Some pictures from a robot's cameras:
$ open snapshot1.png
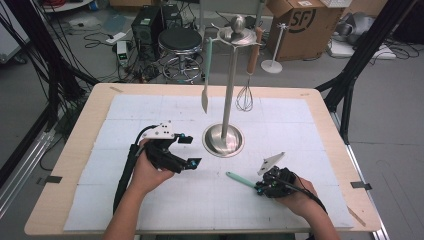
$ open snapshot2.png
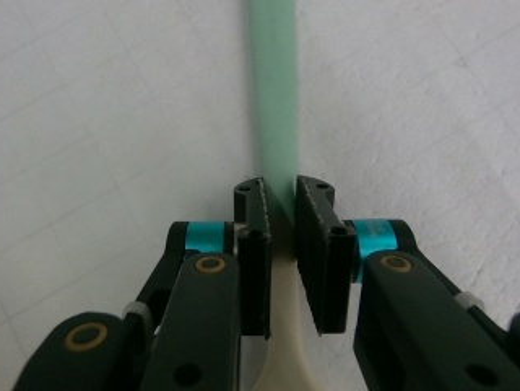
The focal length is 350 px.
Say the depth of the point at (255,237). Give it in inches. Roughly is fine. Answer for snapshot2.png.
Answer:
3
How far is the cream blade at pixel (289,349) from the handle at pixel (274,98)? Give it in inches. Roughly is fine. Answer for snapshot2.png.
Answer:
3
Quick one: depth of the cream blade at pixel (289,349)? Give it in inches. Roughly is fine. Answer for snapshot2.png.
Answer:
4
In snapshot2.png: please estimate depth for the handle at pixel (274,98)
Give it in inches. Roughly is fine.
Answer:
5
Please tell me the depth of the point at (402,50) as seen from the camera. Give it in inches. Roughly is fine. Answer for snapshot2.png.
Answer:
5
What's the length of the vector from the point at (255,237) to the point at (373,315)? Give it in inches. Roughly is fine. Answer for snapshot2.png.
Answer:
1
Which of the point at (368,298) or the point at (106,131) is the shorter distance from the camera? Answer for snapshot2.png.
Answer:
point at (368,298)
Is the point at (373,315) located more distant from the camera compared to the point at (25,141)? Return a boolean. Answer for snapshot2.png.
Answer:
False
